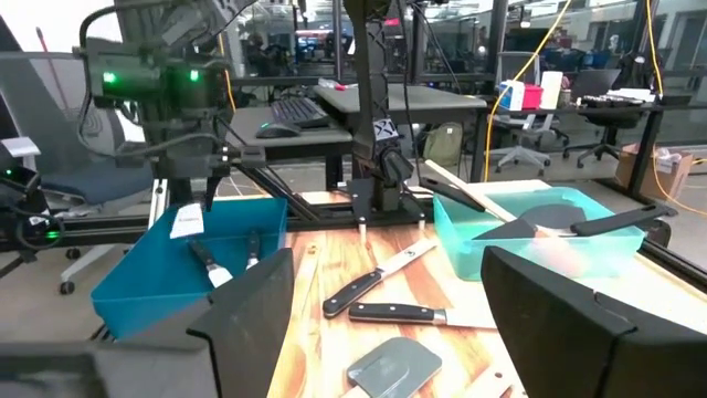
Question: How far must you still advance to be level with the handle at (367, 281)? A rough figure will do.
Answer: 31 centimetres.

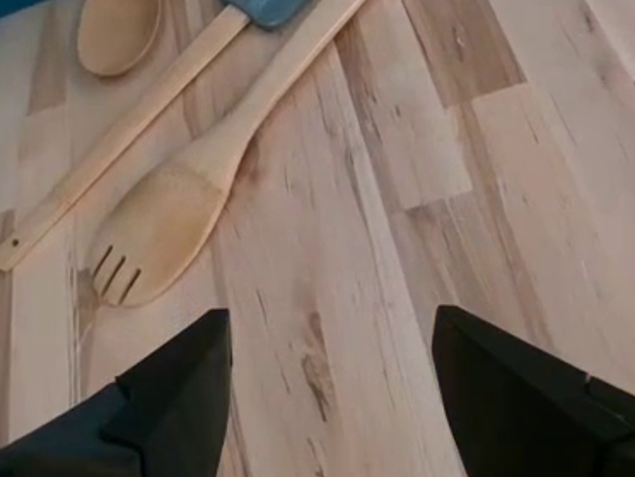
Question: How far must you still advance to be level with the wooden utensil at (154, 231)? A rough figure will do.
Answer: 19 centimetres.

